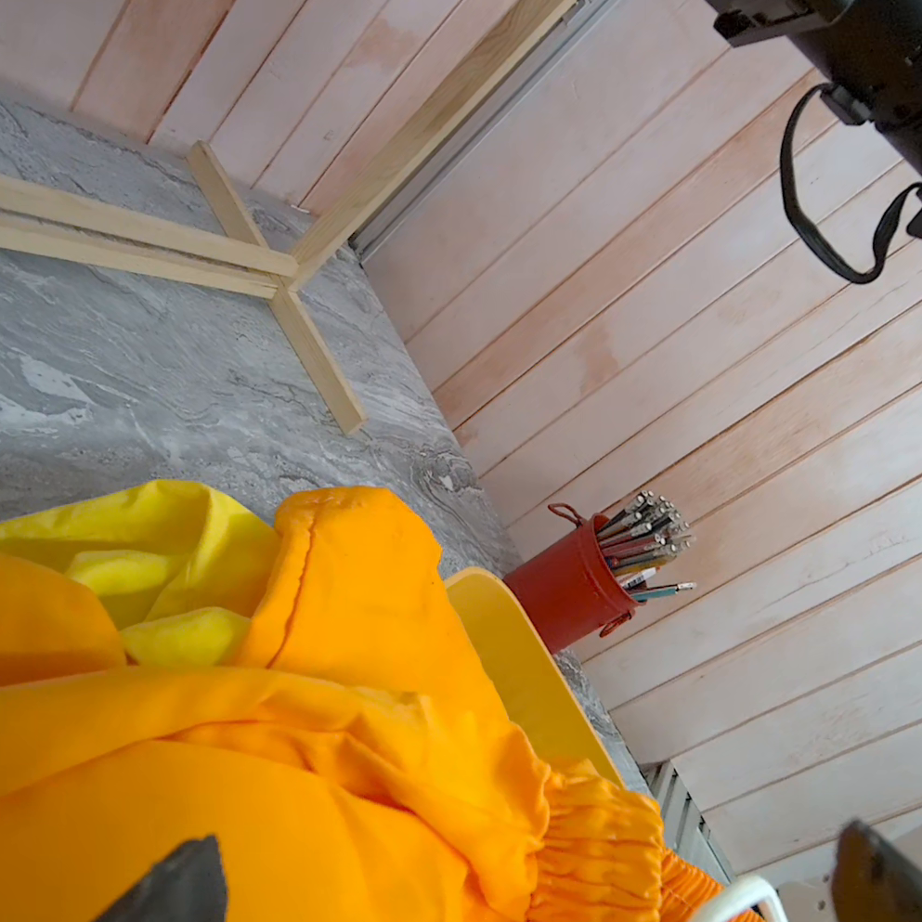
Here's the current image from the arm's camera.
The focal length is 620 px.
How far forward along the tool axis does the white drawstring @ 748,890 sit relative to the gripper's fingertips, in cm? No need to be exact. Roughly 6 cm.
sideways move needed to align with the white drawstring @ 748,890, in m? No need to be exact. 0.07 m right.
